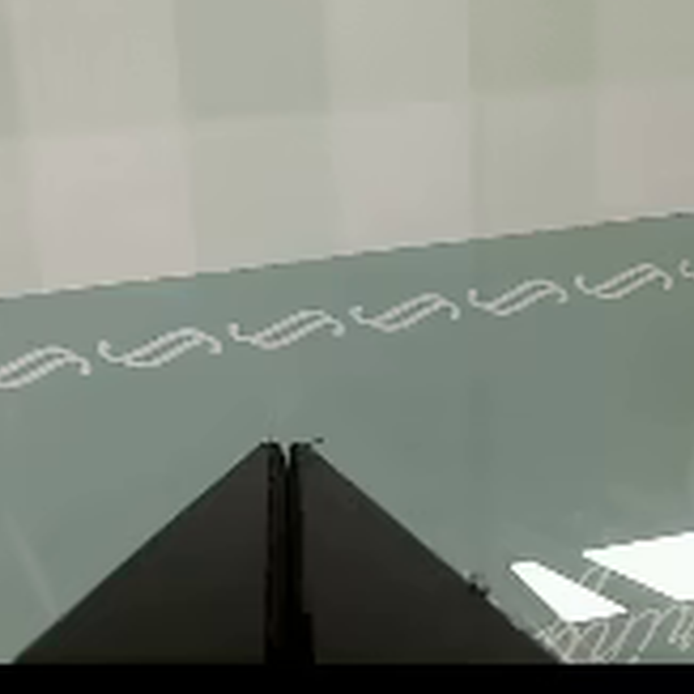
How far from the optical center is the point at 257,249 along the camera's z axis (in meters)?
0.266

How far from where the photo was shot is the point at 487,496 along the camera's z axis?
1.026ft

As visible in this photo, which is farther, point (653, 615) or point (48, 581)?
point (653, 615)

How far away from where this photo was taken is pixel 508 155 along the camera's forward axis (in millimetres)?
280

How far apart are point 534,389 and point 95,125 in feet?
0.486

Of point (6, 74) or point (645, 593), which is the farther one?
point (645, 593)

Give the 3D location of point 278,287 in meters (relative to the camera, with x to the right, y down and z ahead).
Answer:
(-0.018, -0.016, 0.272)

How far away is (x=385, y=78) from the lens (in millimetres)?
261

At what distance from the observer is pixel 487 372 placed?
0.985 feet

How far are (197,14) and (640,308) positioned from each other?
6.16 inches

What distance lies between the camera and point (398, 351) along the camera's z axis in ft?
0.948

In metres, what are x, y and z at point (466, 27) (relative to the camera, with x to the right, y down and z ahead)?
(0.031, -0.083, 0.264)

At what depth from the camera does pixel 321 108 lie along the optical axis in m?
0.259

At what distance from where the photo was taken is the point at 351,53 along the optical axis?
0.256 meters

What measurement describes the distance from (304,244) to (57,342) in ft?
0.225

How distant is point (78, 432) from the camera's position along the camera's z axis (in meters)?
0.266

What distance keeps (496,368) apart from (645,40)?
0.100 m

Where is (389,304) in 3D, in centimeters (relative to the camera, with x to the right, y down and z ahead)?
(1.2, -1.2, 28.4)

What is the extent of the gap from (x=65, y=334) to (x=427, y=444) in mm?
109

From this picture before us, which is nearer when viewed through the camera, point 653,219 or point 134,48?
point 134,48

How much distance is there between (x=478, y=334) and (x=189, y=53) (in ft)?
0.373
